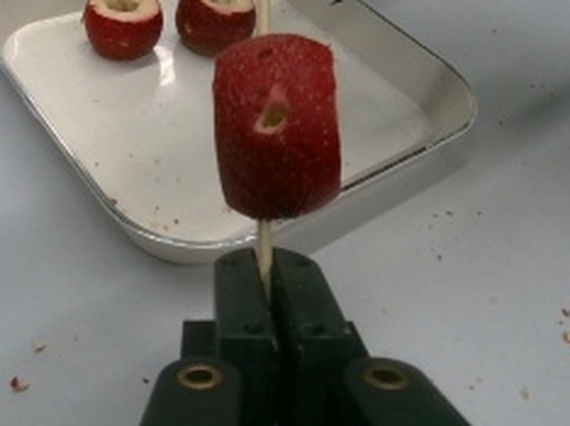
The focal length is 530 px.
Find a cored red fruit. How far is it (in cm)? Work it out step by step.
Position in the image: (276, 132)
Edges: (269, 35), (283, 217)
Apparent span = √((283 - 269)² + (217 - 35)²) = 183 px
Physical span ≈ 2.8 cm
Depth = focal length × physical span / apparent span = 530 × 2.8 / 183 = 8.1 cm
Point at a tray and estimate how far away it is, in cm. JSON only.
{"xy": [123, 110], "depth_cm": 19.0}
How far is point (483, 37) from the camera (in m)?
0.261
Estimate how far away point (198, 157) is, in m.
0.181
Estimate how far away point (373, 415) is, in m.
0.062
